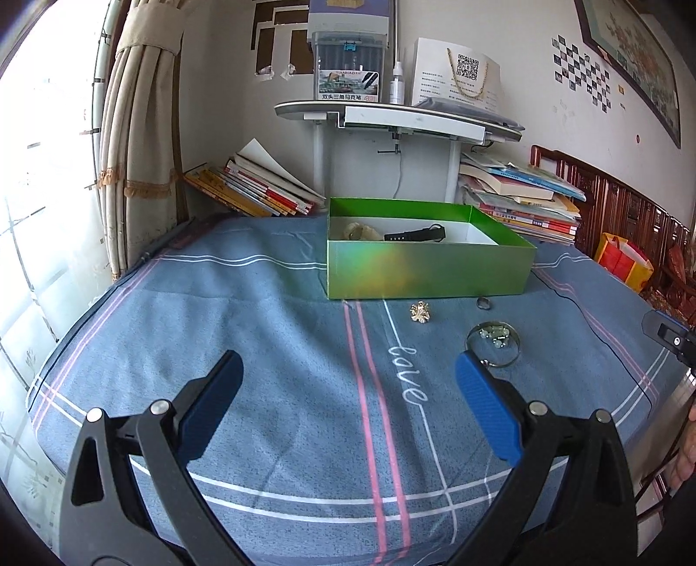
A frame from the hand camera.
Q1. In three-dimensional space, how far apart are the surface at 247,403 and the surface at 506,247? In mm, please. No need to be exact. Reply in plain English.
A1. Estimated: 319 mm.

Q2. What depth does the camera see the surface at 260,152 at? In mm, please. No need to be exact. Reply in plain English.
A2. It's about 470 mm away.

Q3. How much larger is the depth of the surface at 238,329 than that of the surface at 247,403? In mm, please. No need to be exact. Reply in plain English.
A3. 75 mm more distance.

